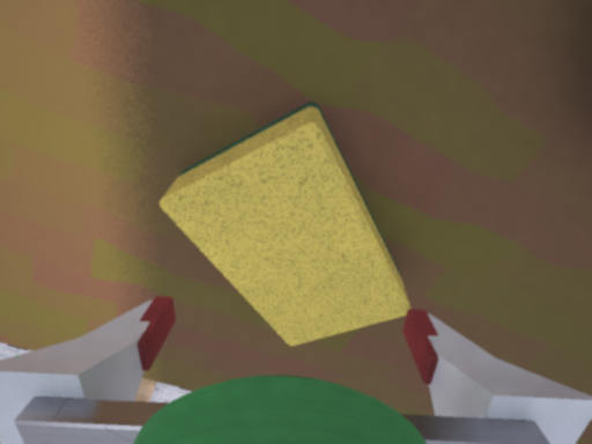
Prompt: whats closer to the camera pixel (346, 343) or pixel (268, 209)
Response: Pixel (268, 209)

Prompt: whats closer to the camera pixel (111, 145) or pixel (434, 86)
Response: Pixel (434, 86)

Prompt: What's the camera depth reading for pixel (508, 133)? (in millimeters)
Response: About 133 mm

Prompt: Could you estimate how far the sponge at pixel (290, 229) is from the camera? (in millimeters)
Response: About 132 mm

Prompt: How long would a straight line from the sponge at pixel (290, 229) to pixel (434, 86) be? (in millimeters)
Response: About 81 mm

